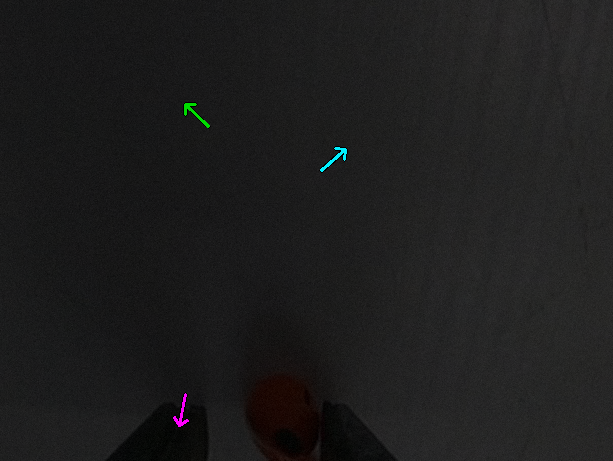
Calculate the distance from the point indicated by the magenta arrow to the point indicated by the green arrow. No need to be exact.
5 centimetres

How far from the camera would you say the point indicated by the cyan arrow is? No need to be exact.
13 centimetres

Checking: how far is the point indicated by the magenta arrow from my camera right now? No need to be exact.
12 centimetres

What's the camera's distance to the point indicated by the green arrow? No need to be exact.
13 centimetres

